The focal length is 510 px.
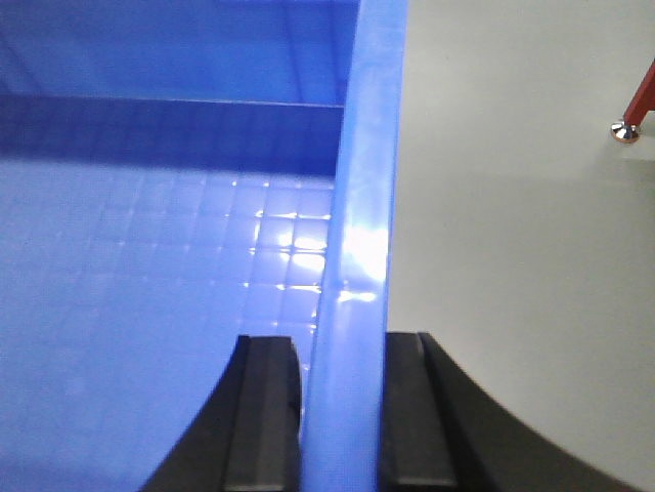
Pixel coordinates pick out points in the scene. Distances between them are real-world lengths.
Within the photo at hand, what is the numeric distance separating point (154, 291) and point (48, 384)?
0.235ft

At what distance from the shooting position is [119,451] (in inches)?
10.47

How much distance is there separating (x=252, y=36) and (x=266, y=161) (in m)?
0.075

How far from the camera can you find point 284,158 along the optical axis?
12.98 inches

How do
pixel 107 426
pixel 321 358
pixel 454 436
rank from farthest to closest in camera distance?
pixel 107 426
pixel 321 358
pixel 454 436

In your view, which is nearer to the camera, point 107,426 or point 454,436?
point 454,436

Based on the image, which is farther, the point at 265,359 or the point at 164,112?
the point at 164,112

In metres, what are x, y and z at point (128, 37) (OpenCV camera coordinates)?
(-0.125, -0.121, 0.320)

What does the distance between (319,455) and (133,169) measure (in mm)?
267

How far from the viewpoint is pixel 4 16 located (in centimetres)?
27.5

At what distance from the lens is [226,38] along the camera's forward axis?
0.305 meters

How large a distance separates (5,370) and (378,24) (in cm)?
23.5

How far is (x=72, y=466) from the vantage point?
26.2 centimetres

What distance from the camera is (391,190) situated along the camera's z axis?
0.163 m

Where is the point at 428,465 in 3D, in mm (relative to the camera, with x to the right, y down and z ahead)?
(15, 36, 77)

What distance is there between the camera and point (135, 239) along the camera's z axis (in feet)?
0.956

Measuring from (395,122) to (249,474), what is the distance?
12.7cm

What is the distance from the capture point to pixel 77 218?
0.316 m

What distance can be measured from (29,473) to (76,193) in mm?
163

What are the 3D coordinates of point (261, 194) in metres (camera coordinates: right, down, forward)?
(-0.041, -0.022, 0.319)

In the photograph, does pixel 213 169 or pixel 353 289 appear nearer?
pixel 353 289

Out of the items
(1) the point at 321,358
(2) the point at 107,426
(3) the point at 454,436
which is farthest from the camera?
(2) the point at 107,426

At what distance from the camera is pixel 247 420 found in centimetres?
8.4
